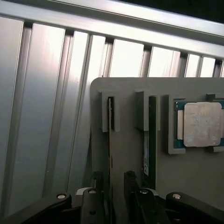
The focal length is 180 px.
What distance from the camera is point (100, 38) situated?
0.608 feet

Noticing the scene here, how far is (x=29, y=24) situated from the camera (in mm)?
177

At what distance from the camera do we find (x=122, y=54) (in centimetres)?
18.8

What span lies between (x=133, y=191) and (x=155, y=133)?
0.211 feet

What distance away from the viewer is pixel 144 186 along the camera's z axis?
184mm

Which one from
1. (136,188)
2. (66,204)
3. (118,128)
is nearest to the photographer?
(66,204)

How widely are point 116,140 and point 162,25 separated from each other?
128mm

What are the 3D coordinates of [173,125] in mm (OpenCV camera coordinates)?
(59, 13, 179)

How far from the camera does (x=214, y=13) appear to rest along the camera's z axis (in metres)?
1.087

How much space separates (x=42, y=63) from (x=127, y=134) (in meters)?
0.110

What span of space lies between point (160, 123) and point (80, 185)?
10.4cm

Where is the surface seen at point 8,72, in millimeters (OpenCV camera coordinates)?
(-101, -39, 174)

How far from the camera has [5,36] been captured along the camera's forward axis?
0.173 m

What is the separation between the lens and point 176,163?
193 millimetres

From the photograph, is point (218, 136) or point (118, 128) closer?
point (118, 128)

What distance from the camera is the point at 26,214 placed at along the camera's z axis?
0.254 ft

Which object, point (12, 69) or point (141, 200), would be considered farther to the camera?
point (12, 69)

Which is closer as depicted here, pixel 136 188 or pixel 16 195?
pixel 136 188

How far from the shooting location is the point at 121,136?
0.606ft

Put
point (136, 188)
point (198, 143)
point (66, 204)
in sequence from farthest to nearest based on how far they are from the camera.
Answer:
point (198, 143) → point (136, 188) → point (66, 204)

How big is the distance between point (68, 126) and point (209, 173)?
0.518 feet

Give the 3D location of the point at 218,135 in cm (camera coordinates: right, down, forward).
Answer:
(10.5, 2.3, 18.4)
